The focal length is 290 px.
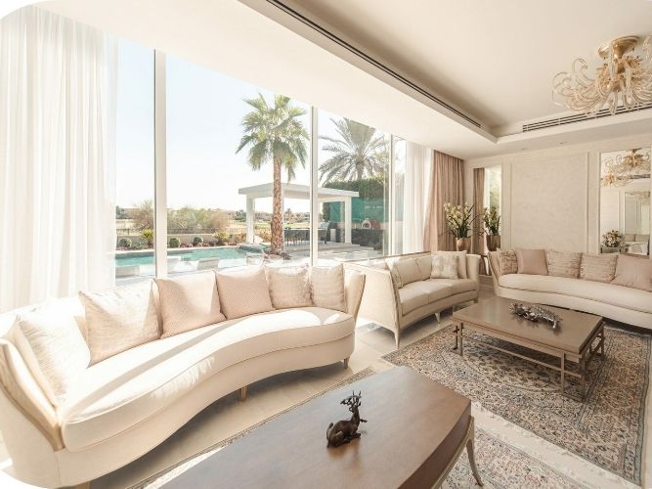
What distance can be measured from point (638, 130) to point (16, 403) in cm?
642

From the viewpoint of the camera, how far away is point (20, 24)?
6.57ft

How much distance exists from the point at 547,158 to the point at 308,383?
17.3 ft

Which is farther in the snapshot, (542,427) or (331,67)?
(331,67)

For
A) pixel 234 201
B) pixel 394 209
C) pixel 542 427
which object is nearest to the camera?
pixel 542 427

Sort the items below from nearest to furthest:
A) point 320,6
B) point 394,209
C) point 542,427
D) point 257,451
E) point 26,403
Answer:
1. point 257,451
2. point 26,403
3. point 542,427
4. point 320,6
5. point 394,209

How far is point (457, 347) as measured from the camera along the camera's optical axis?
279cm

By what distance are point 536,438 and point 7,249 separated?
11.3 feet

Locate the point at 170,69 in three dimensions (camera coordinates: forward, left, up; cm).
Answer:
(280, 141, 162)

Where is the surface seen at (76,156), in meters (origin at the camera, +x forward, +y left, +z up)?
(2.26, 1.78, 0.63)

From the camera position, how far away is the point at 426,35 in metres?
2.38

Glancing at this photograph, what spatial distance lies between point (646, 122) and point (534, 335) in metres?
3.50

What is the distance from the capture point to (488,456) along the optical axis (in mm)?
1498

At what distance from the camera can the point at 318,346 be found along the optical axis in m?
2.32

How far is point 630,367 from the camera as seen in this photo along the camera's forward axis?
2279 millimetres

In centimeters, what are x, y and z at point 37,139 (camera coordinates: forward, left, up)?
(210, 189, 70)

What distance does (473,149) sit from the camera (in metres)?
4.85

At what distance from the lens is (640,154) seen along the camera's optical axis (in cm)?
371

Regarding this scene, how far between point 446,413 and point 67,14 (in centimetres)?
326

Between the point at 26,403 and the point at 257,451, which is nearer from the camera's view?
the point at 257,451

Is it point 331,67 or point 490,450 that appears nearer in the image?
point 490,450

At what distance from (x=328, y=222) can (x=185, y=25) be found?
8.61ft

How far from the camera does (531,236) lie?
4.86 metres
